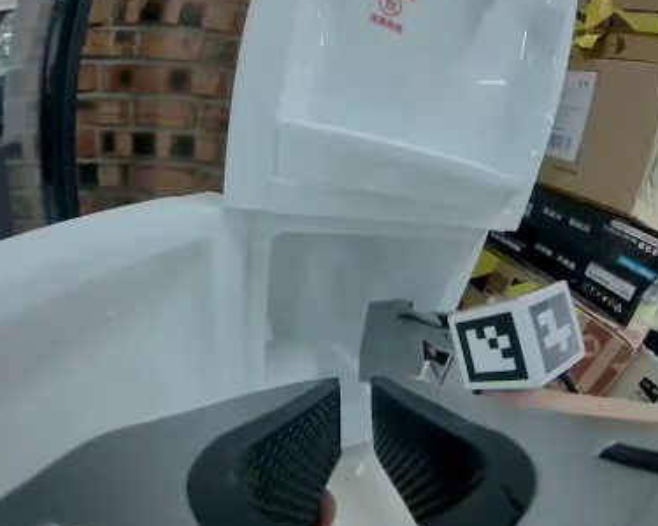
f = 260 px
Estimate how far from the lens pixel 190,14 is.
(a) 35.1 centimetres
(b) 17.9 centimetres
(a) 35.1 centimetres
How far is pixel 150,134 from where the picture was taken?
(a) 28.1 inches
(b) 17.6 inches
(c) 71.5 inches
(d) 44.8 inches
(b) 17.6 inches
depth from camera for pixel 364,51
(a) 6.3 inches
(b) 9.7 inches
(a) 6.3 inches
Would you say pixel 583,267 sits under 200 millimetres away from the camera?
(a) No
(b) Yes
(a) No
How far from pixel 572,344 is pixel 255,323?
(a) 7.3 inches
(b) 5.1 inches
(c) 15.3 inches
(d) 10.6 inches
(d) 10.6 inches
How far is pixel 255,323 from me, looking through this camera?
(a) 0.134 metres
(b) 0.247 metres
(b) 0.247 metres
